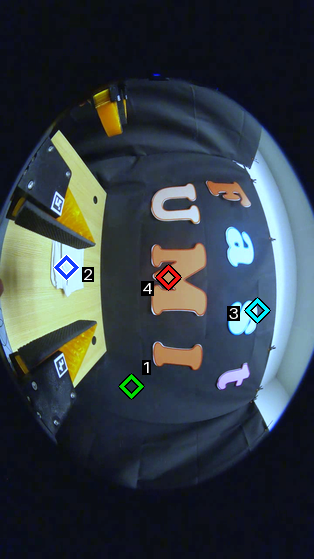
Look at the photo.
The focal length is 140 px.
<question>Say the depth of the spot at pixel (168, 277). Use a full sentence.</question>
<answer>The spot at pixel (168, 277) lies at roughly 69.3 centimetres from the camera.</answer>
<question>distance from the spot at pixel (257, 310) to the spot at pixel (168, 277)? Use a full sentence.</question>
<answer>Taking depth into account, the spot at pixel (257, 310) and the spot at pixel (168, 277) are 63.4 centimetres apart.</answer>
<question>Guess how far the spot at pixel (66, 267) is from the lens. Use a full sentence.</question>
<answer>From the viewpoint of this photo, the spot at pixel (66, 267) is 45.1 centimetres away.</answer>
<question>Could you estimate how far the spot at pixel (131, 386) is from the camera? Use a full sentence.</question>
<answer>In camera coordinates, the spot at pixel (131, 386) has a depth of 72.0 centimetres.</answer>
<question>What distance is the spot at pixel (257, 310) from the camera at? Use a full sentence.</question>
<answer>From the viewpoint of this photo, the spot at pixel (257, 310) is 56.8 centimetres away.</answer>
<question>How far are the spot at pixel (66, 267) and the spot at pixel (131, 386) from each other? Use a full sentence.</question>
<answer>The spot at pixel (66, 267) and the spot at pixel (131, 386) are 83.2 centimetres apart.</answer>
